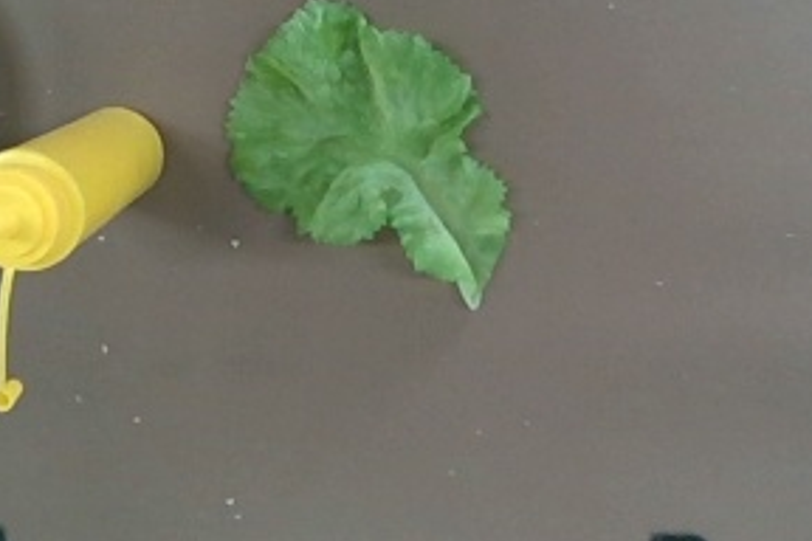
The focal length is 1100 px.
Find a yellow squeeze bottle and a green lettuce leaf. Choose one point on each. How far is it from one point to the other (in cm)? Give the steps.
Yellow squeeze bottle: pixel (38, 198), depth ≈ 40.7 cm
Green lettuce leaf: pixel (351, 114), depth ≈ 54.1 cm
Offset in the image plane ≈ 11.6 cm
Depth offset = 54.1 − 40.7 = 13.4 cm
Straight-line distance = √(offset in the image plane² + depth offset²) = √(11.6² + 13.4²) = 17.7 cm
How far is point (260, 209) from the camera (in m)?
0.560
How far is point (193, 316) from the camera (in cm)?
57.3
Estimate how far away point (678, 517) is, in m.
0.588
